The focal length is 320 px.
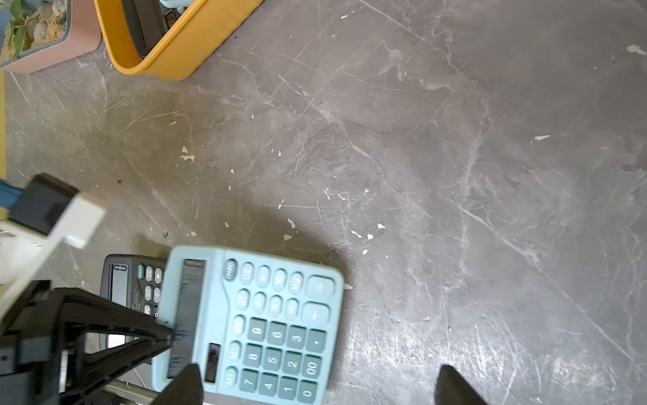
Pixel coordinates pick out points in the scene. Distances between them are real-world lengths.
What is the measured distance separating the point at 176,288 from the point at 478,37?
30.9cm

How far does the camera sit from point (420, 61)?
10.69 inches

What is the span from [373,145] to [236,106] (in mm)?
166

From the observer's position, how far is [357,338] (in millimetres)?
294

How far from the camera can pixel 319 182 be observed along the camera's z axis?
1.020ft

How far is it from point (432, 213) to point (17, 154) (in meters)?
0.759

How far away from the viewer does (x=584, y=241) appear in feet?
0.741

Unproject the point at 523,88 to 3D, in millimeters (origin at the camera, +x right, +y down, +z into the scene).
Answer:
(144, -77, 241)

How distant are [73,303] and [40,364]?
38 millimetres

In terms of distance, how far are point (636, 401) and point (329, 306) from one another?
0.672 ft

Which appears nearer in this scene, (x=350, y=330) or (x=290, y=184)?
(x=350, y=330)

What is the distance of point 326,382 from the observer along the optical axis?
0.282m

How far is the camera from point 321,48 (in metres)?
0.311

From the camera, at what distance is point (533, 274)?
0.781ft

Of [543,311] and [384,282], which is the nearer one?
[543,311]

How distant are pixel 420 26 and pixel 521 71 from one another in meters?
0.085

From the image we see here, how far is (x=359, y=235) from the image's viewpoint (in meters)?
0.293

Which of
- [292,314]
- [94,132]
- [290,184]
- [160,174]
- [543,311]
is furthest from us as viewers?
[94,132]

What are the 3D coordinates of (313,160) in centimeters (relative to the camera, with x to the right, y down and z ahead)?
(-1.0, -3.8, 31.4)

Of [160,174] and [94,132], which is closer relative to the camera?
[160,174]

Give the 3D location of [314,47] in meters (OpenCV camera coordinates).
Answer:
(-0.009, -0.142, 0.314)

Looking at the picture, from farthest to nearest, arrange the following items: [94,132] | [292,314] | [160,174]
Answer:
[94,132], [160,174], [292,314]

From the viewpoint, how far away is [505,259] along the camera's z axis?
246 millimetres
